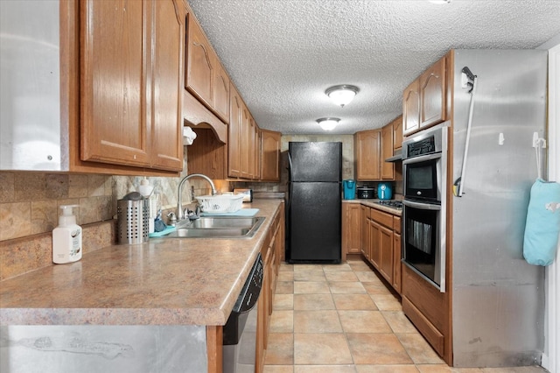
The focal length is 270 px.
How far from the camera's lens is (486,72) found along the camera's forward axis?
5.77 ft

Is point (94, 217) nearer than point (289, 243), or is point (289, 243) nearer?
point (94, 217)

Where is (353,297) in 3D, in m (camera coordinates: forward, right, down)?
(2.81, 0.76, 1.15)

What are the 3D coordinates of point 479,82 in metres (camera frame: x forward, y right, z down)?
(1.75, 1.29, -0.67)

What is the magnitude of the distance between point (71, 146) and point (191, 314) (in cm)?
49

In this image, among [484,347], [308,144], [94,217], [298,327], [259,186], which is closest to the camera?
[94,217]

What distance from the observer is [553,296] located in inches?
67.8

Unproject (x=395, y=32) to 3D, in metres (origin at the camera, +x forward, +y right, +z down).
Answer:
(1.59, 0.68, -0.90)

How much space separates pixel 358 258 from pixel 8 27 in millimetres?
4357

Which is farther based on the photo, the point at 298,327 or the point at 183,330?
the point at 298,327

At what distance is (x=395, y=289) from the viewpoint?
277 cm

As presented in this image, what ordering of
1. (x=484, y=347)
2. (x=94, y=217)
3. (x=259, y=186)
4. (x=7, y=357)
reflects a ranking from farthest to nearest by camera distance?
(x=259, y=186), (x=484, y=347), (x=94, y=217), (x=7, y=357)

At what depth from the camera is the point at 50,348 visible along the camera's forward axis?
2.05 ft

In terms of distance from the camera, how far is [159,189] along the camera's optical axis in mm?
1801

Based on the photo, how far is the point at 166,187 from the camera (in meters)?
1.91

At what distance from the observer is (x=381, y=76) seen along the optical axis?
2244mm

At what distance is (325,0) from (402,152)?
5.03ft

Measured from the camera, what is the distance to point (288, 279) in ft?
10.9

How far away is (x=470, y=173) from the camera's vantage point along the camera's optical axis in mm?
1758

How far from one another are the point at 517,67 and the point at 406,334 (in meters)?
2.05

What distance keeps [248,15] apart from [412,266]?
2173 mm

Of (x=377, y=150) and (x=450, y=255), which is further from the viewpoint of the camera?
(x=377, y=150)

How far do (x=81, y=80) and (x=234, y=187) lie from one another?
11.6 feet
